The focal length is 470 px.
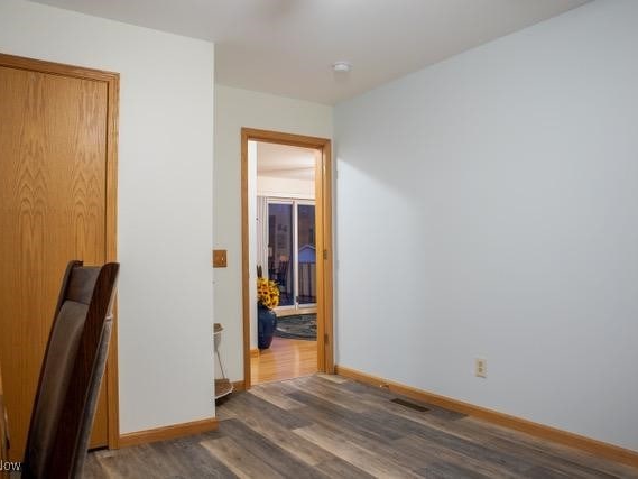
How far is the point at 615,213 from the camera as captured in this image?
2414mm

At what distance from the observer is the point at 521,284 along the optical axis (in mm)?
2823

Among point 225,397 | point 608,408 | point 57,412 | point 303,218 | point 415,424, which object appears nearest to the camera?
point 57,412

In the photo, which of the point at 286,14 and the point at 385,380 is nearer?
the point at 286,14

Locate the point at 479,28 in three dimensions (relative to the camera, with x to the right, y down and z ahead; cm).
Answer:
(96, -126, 282)

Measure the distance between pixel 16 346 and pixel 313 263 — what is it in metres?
6.77

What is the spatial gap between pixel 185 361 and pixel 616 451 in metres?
2.39

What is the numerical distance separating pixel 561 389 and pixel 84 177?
290 cm

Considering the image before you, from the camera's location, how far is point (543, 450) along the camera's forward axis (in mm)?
2534

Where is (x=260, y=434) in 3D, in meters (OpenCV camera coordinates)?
(-0.35, 1.16, 2.80)

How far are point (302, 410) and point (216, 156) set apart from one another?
6.62ft

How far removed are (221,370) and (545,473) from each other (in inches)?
91.6

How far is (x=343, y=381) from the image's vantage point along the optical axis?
396 cm

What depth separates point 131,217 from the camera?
107 inches

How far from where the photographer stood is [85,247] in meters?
2.60

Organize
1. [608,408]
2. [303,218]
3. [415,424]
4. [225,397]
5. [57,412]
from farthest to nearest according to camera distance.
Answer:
[303,218] → [225,397] → [415,424] → [608,408] → [57,412]

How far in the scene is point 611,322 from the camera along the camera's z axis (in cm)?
243

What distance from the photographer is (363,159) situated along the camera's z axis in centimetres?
402

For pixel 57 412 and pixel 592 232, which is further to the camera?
pixel 592 232

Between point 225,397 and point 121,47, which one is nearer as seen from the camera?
point 121,47

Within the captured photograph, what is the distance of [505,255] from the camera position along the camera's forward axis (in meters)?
2.92

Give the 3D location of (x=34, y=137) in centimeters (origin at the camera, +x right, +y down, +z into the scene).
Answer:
(-150, -54, 248)

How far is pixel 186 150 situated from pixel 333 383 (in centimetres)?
224
